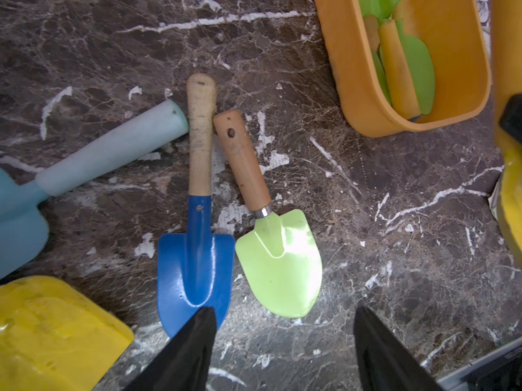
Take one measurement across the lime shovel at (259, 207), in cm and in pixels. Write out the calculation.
True size ≈ 18.9 cm
Edge pixels: (222, 113), (303, 316)
Size in the image = √((303 − 222)² + (316 − 113)²) = 219 px
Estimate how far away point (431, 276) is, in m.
0.282
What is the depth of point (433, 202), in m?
0.290
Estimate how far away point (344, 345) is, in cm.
23.5
